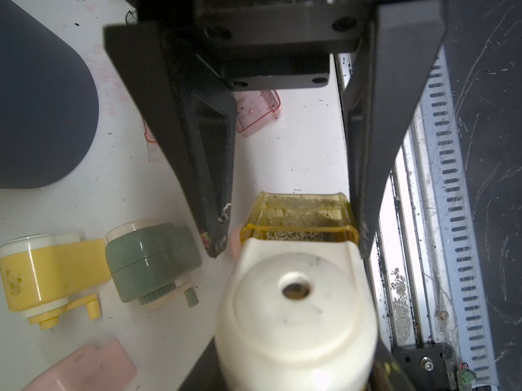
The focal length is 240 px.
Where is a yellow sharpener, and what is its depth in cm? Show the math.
Location: (50, 265)
Edge pixels: (47, 234), (63, 312)
Size in the image = √((63 - 47)² + (312 - 234)²) = 80 px
Physical size ≈ 7.6 cm
Depth = focal length · physical size / size in the image = 240 · 7.6 / 80 = 22.8 cm
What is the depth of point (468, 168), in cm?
29.3
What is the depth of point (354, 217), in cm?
10.4
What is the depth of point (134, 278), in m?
0.225
